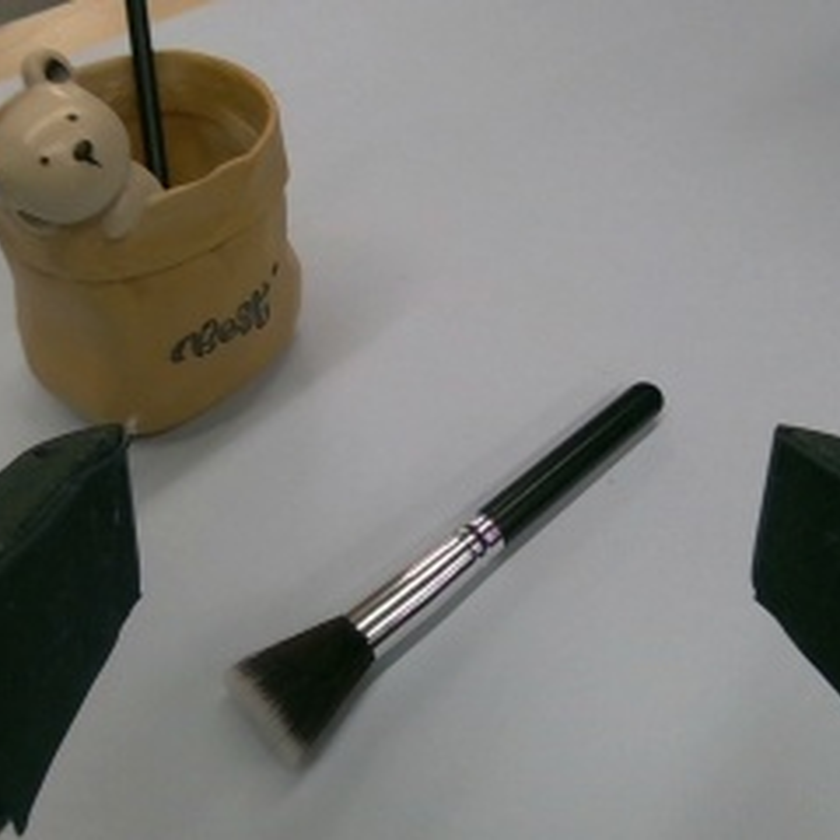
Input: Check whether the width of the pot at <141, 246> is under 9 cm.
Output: Yep.
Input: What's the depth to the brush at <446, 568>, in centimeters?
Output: 19.2 cm.
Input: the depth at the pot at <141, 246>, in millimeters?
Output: 175 mm.
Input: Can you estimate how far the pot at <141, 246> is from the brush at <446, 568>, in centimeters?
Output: 10.7 cm.
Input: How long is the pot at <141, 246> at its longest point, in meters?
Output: 0.104 m.
